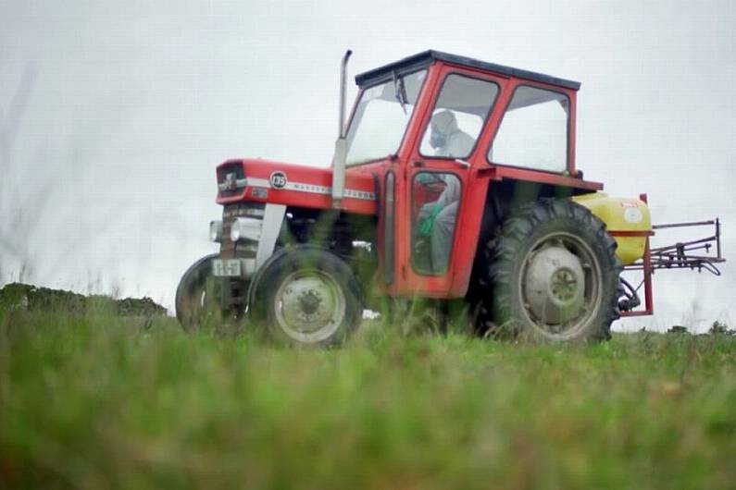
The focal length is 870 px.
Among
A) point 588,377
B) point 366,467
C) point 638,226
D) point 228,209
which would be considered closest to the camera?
point 366,467

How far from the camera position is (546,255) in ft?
23.9

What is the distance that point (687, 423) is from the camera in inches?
112

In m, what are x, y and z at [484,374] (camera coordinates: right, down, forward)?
(0.47, 0.53, 3.52)

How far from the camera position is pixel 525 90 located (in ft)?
24.2

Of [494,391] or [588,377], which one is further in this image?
[588,377]

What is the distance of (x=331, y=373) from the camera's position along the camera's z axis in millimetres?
2719

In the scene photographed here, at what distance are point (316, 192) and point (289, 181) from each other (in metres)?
0.23

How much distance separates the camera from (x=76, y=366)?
2.76 m

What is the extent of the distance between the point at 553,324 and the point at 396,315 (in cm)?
337

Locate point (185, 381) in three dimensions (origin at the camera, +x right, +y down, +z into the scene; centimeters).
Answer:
(-53, 40, 254)

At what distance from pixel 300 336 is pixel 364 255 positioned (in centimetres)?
109

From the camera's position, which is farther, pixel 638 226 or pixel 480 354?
pixel 638 226

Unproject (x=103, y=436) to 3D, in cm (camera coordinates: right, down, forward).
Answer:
(-56, 41, 186)

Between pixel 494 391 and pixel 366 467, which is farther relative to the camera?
pixel 494 391

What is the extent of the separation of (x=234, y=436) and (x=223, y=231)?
4865 mm

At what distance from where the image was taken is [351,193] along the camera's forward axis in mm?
6508

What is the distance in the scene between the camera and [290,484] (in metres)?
1.74

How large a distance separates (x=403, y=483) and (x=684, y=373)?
3.24 meters

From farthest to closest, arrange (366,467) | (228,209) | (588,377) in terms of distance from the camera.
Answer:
(228,209) > (588,377) > (366,467)

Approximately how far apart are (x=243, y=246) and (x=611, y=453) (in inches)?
167

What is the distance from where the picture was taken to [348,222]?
22.4ft

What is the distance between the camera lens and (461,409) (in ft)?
7.60
